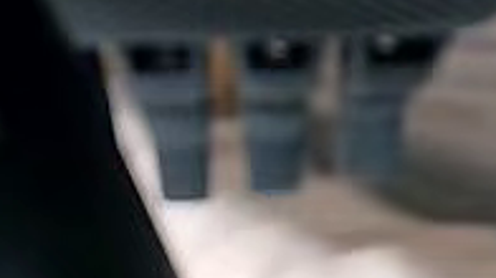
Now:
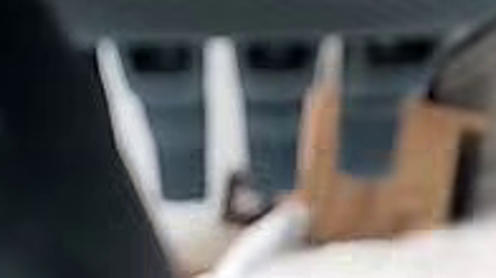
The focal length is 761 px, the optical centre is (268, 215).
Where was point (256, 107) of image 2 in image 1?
on the gripper
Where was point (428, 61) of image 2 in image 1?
on the gripper
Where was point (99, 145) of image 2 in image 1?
on the gripper
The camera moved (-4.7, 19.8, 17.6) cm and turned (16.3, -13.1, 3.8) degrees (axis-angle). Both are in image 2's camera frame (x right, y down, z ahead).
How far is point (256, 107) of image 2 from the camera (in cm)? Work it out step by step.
Match in image 1: it moves with the camera, so can't triangulate
Depth by eye ≈ 15.0 cm
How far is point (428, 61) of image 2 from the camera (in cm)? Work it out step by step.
Match in image 1: it moves with the camera, so can't triangulate
Depth by eye ≈ 13.0 cm
